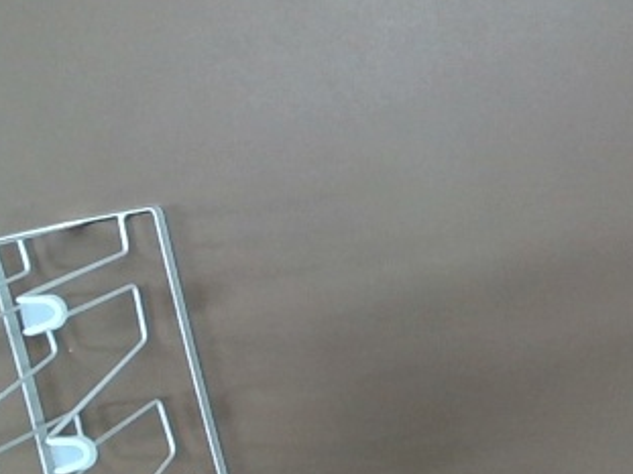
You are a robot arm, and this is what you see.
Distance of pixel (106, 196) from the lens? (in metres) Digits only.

0.589

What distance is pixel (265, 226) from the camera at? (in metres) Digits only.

0.573

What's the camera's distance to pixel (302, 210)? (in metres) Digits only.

0.566

